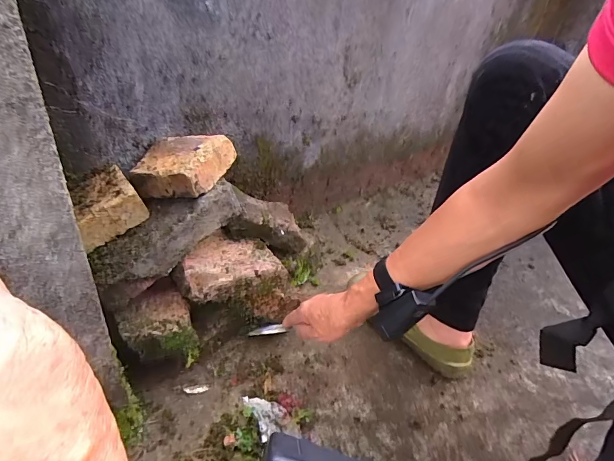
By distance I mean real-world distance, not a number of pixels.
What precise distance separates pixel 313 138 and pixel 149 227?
0.443m

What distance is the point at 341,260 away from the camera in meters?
0.820

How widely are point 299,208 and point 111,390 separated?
0.567 m

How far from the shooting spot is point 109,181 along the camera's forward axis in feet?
1.701

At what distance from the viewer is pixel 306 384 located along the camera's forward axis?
570 mm

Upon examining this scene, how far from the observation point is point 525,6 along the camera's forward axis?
1.222 metres

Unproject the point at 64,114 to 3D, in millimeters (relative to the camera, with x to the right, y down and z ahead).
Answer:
(-312, -150, 488)

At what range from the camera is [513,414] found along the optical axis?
0.560 metres

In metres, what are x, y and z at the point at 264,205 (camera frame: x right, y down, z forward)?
(-0.077, -0.046, 0.687)

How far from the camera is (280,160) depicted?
0.803 metres

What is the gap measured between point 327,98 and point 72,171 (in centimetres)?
50.2

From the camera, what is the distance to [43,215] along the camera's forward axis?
0.290 metres

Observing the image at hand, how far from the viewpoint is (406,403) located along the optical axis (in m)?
0.561

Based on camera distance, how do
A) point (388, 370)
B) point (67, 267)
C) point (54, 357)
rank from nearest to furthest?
point (54, 357), point (67, 267), point (388, 370)

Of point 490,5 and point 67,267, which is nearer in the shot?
point 67,267

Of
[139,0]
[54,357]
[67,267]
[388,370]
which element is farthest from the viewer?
[388,370]

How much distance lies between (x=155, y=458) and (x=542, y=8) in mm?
1580

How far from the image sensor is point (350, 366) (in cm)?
60.4

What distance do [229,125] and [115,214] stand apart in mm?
269

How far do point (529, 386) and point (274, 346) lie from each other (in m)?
0.414

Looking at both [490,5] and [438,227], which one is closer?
[438,227]

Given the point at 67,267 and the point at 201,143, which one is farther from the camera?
the point at 201,143

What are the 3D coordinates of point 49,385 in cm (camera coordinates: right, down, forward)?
(-6.7, 4.0, 9.9)
